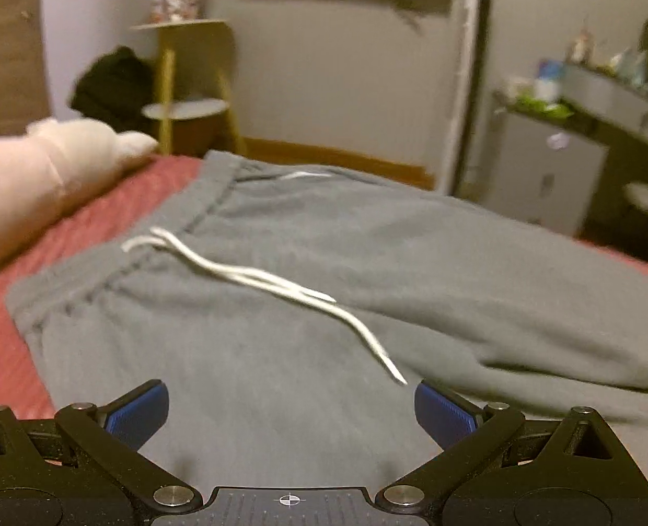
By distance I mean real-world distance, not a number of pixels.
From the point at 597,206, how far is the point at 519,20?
817mm

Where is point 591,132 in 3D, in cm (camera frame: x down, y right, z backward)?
(-49.8, 99.0, -113.3)

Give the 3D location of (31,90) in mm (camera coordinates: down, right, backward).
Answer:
(-1318, -2054, -2021)

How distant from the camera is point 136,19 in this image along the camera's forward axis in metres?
1.700

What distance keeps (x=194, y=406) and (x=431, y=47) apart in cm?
175.5

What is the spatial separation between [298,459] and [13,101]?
3.124 m

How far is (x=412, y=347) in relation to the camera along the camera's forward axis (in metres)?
0.260

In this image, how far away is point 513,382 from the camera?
23.7 centimetres

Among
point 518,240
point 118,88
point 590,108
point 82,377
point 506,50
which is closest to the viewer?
point 82,377

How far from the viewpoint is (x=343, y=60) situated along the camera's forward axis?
1639 mm

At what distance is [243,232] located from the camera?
345mm

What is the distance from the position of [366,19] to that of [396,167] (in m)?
0.731

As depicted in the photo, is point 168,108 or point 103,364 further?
point 168,108

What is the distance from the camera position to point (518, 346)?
0.260m

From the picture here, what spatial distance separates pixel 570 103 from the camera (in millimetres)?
1205

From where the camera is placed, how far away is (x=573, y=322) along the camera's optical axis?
0.285 m

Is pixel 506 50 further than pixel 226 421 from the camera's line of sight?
Yes

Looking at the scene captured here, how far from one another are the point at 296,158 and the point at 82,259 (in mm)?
1751

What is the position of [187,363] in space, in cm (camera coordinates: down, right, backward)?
(6.3, -8.6, -23.2)

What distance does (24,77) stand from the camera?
1.944 m

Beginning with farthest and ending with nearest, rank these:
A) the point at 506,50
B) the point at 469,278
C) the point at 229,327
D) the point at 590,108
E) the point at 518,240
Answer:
the point at 506,50 → the point at 590,108 → the point at 518,240 → the point at 469,278 → the point at 229,327

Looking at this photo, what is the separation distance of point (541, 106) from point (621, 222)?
1.857ft

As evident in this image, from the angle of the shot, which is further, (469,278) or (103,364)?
(469,278)
